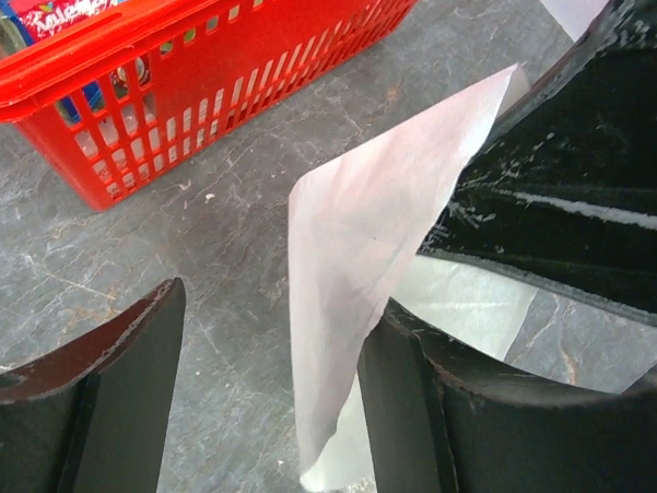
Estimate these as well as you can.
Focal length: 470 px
Aligning the TCP with the basket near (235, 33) requires a shift to the left.
